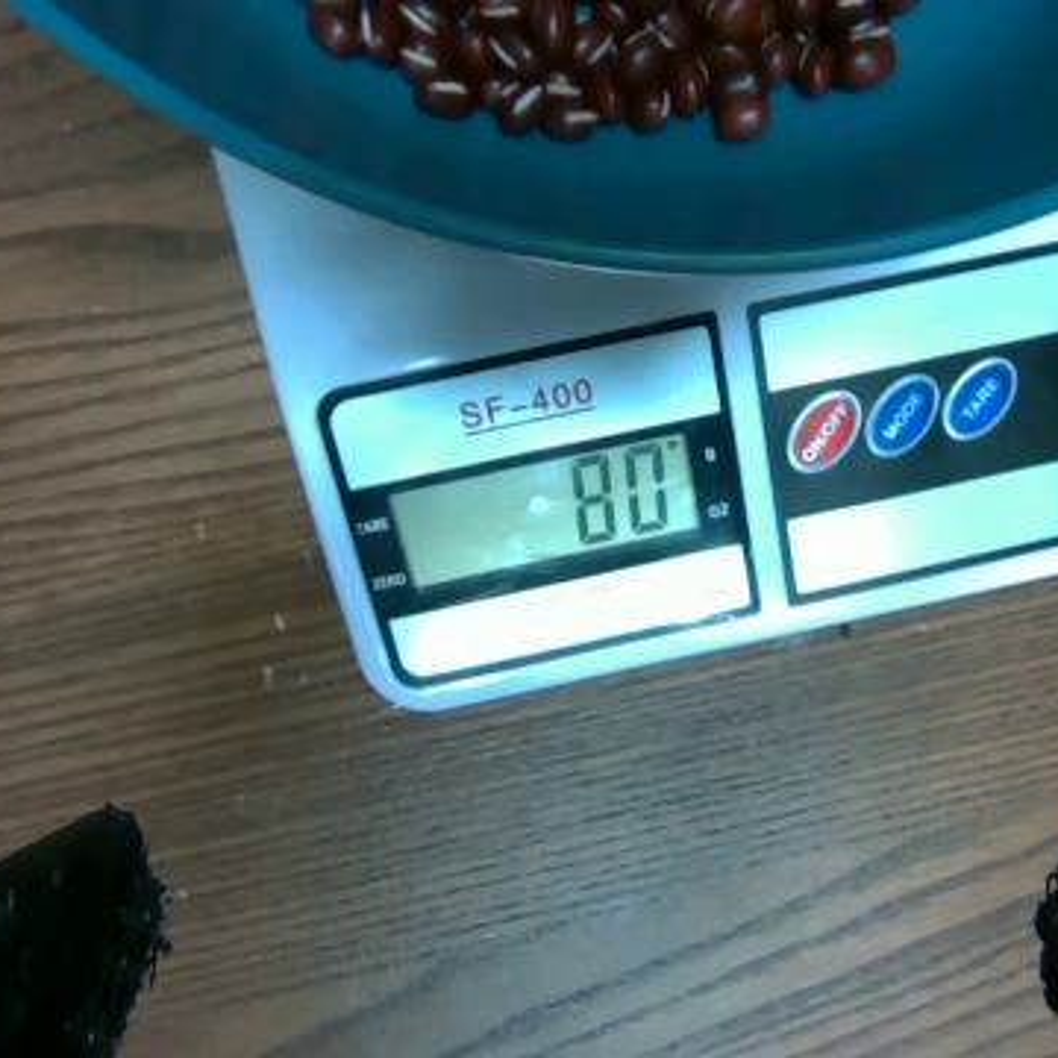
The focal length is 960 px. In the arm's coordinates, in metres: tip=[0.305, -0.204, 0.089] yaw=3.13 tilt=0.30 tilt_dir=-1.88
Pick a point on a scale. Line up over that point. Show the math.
Scale: at (562, 618)
Going straight down, the gripper lands at: (579, 637)
Offset right in the image ≈ -0.003 m
Offset up in the image ≈ 0.004 m
Image right, in the arm's axes = (cos(yaw), sin(yaw)) = (cos(3.13), sin(3.13)) = (-1.000, 0.012)
Image up, in the arm's axes = (-sin(yaw), cos(yaw)) = (-0.012, -1.000)
Move = offset right × image right + offset up × image up = -0.003 × (-1.000, 0.012) + 0.004 × (-0.012, -1.000) = (0.003, -0.004) m
New position = tip + move = (0.305, -0.204) + (0.003, -0.004) = (0.308, -0.208) m
Length of the move = √(0.003² + (-0.004)²) = 0.005 m
Lined up before moving (within 0.02 m)? 0.005 < 0.02, so yes
